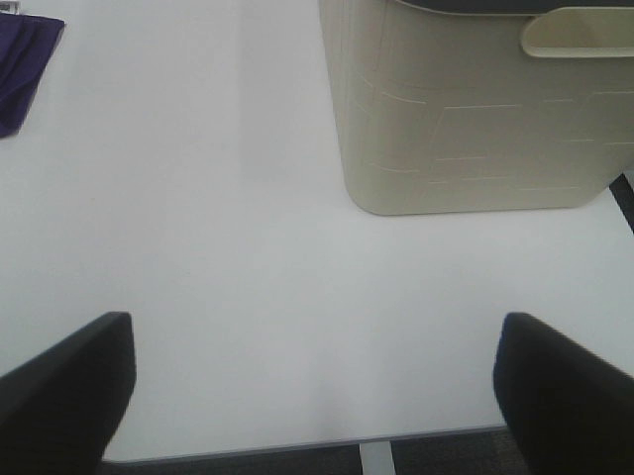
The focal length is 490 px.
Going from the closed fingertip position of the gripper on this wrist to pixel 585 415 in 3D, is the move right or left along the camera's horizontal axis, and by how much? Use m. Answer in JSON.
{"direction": "right", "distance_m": 0.047}

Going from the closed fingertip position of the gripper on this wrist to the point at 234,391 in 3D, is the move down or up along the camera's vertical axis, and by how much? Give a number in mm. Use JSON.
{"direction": "down", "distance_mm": 77}

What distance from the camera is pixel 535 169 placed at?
1.099 feet

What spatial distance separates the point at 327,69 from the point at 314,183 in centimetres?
13.3

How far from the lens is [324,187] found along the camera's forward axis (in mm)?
406

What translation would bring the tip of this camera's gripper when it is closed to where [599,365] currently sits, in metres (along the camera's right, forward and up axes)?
(0.053, -0.027, 0.004)

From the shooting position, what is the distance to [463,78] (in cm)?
24.5

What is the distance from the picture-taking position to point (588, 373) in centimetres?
9.0

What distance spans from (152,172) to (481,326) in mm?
279

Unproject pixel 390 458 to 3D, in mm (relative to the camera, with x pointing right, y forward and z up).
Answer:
(45, 307, -146)

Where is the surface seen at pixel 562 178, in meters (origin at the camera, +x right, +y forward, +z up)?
(0.171, 0.349, 0.029)

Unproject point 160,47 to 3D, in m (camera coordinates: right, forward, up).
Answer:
(-0.152, 0.485, 0.168)

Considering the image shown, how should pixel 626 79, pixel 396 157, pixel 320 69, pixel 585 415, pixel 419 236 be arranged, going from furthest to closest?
pixel 320 69, pixel 419 236, pixel 396 157, pixel 626 79, pixel 585 415

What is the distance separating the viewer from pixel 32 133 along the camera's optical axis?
1.378 ft

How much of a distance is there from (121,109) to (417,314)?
1.003 ft

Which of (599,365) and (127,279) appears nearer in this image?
(599,365)

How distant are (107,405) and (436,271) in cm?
29.6

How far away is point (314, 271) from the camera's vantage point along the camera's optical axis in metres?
0.364

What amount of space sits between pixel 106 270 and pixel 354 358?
185 mm

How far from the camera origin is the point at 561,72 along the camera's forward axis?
0.814 feet

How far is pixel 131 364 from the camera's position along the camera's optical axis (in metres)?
0.117

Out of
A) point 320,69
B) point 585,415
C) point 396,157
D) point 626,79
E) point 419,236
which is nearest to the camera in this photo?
point 585,415

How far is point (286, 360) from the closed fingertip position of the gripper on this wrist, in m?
0.216

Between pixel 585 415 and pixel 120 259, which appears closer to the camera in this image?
pixel 585 415

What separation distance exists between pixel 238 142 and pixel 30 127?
0.574 ft

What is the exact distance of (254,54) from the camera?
1.598ft

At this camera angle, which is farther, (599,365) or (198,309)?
(198,309)
